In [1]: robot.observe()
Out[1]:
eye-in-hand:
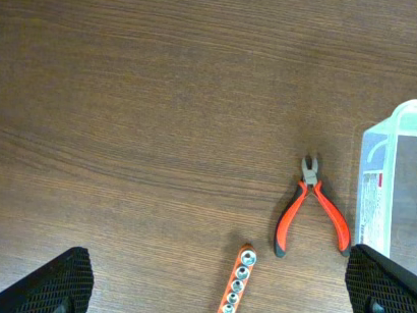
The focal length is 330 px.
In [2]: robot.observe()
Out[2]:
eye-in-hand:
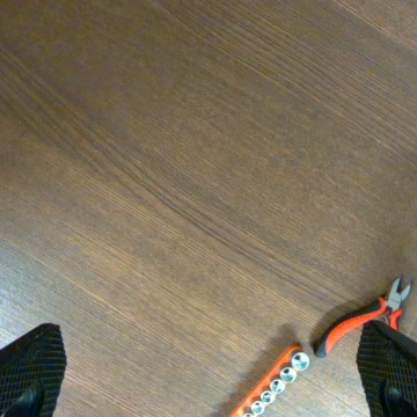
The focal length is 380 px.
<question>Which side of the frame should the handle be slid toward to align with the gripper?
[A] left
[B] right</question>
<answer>A</answer>
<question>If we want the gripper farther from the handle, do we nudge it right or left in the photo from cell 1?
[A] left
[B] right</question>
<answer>A</answer>
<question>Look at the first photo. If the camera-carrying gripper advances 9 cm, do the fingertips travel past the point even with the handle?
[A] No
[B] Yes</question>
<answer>A</answer>
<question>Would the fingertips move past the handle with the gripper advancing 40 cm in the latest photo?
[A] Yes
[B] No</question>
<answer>A</answer>
